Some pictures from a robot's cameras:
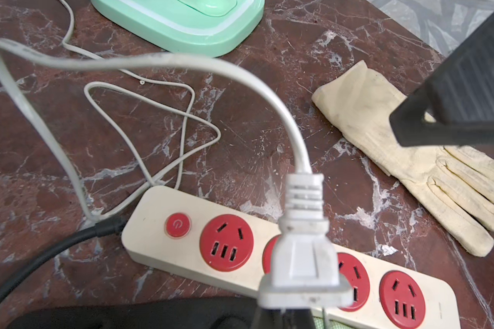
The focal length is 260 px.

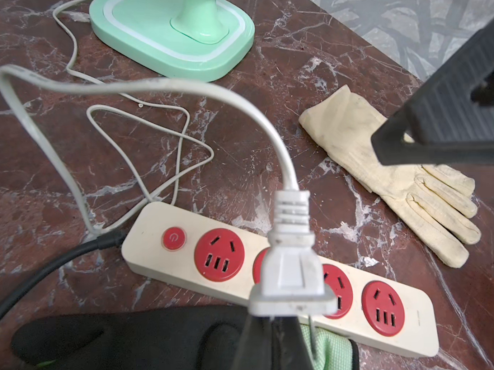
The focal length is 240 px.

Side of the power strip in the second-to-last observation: left.
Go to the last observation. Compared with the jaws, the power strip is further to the left in the image.
